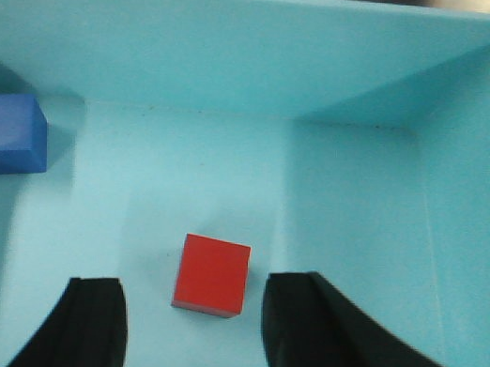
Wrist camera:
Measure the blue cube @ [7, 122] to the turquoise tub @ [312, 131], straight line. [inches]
Looks like 7.7 inches.

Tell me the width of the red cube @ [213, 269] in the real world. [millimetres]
Roughly 36 millimetres.

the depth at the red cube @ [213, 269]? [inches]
9.7 inches, roughly.

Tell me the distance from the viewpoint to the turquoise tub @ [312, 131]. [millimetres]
319 millimetres or so.

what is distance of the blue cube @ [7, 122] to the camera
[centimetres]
It's roughly 26.2 centimetres from the lens.

